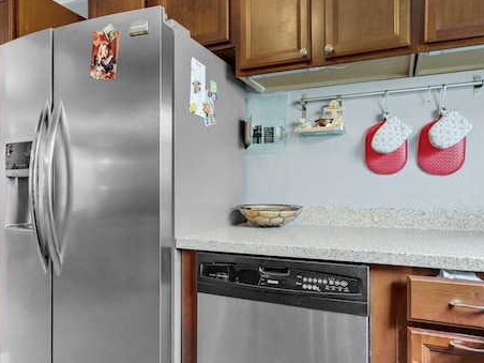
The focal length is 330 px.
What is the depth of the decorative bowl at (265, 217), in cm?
146.8
